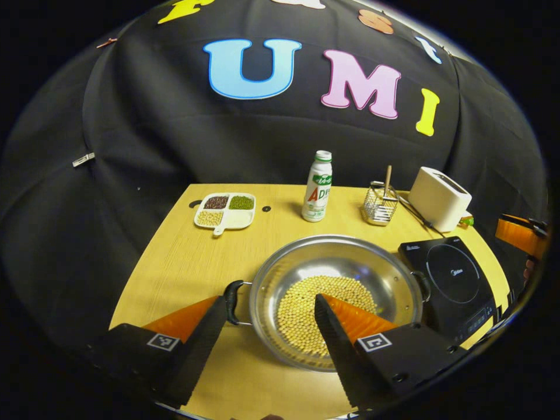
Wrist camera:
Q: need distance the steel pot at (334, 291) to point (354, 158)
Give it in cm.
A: around 62.4 centimetres
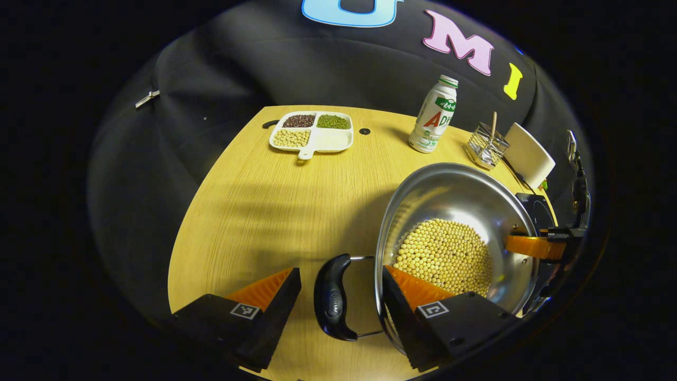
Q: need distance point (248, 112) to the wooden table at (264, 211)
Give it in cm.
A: around 46.5 centimetres
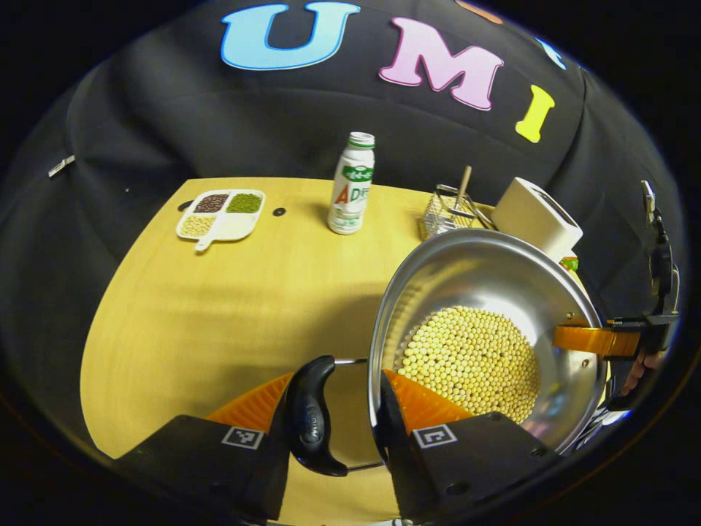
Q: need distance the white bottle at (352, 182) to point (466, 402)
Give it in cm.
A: around 34.8 centimetres
